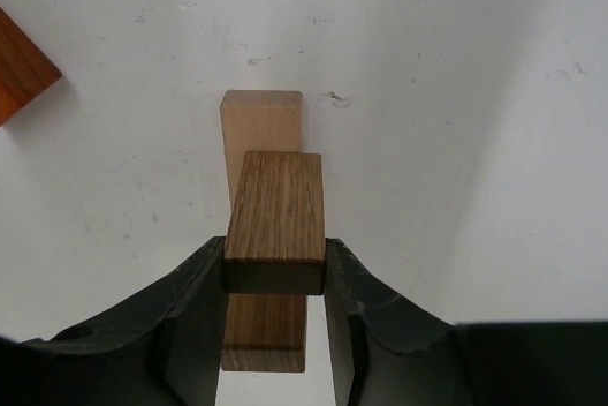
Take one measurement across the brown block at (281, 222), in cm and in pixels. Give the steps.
True size ≈ 2.9 cm
Edge pixels: (231, 221), (324, 224)
Size in the image = √((324 − 231)² + (224 − 221)²) = 93 px
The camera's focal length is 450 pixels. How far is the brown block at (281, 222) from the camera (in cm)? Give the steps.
Distance = focal length × true size ÷ size in the image = 450 × 2.9 ÷ 93 = 14.0 cm
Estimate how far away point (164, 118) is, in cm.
18.4
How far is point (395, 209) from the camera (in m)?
0.205
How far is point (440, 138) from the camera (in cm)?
18.3
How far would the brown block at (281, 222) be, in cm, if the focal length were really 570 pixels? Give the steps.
Distance = focal length × true size ÷ size in the image = 570 × 2.9 ÷ 93 = 17.8 cm
